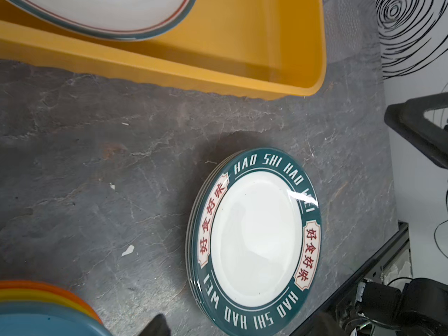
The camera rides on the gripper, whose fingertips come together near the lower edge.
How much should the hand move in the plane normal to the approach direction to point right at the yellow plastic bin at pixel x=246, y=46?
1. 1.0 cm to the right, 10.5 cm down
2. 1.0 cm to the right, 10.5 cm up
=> 2.
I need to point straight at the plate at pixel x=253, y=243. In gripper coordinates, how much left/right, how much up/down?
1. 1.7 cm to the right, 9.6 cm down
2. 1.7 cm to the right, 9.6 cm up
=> 1.
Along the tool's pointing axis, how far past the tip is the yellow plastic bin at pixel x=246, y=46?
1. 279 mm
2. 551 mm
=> 1.
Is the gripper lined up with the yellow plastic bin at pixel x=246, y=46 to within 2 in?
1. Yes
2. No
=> 2.
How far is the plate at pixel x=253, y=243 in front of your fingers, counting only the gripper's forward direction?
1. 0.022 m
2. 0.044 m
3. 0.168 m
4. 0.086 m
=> 3.
